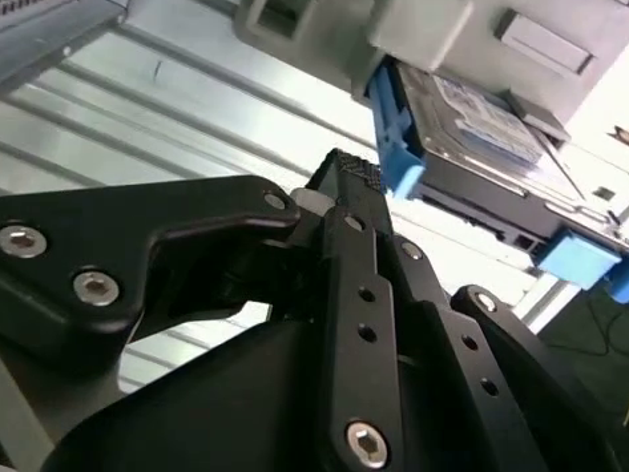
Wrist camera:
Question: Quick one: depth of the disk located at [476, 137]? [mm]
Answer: 228

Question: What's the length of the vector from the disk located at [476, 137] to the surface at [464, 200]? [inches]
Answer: 1.6

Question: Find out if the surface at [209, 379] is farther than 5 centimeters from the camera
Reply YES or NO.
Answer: YES.

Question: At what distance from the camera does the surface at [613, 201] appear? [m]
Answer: 0.377

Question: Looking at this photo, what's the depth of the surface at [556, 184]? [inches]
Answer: 9.0

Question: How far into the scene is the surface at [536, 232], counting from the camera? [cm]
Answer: 20.9

